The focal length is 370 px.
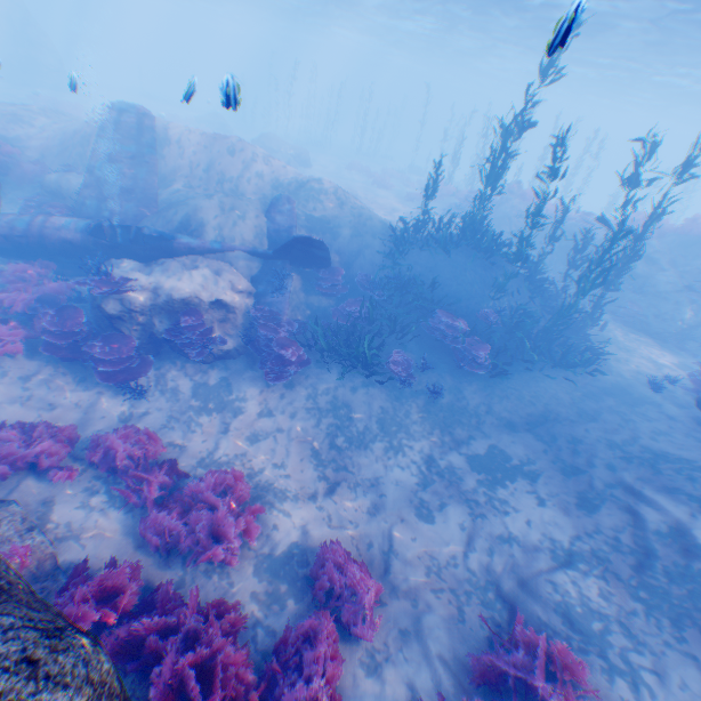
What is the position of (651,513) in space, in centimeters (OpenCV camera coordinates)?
(585, 316, 720)

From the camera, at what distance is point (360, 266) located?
14192 millimetres

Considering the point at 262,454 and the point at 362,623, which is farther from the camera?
the point at 262,454

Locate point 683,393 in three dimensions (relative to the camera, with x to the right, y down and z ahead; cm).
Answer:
(1067, 137, 1184)

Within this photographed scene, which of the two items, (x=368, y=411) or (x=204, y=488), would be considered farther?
(x=368, y=411)

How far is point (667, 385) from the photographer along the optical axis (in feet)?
39.9

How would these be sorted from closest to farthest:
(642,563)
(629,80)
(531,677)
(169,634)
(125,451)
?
(169,634) < (531,677) < (642,563) < (125,451) < (629,80)

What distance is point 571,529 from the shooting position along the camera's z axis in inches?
290

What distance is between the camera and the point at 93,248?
11450mm

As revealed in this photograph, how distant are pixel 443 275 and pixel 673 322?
10712 millimetres

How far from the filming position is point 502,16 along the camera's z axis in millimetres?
25908

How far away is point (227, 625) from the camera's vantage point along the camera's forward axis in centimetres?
492

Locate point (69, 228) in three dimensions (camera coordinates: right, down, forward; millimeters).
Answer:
(-8787, -3798, 11274)

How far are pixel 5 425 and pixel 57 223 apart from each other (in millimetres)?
6975

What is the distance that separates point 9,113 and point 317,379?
21153mm

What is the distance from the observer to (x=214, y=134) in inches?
651

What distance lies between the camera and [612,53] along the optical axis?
2828 centimetres

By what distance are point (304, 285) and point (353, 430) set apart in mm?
5733

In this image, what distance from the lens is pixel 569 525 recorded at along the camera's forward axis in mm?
7427

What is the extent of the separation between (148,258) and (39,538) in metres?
8.83

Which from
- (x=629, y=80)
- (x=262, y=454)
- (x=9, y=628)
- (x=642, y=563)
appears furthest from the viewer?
(x=629, y=80)

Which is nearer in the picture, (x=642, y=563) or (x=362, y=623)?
(x=362, y=623)

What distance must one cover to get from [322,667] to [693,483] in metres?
7.95
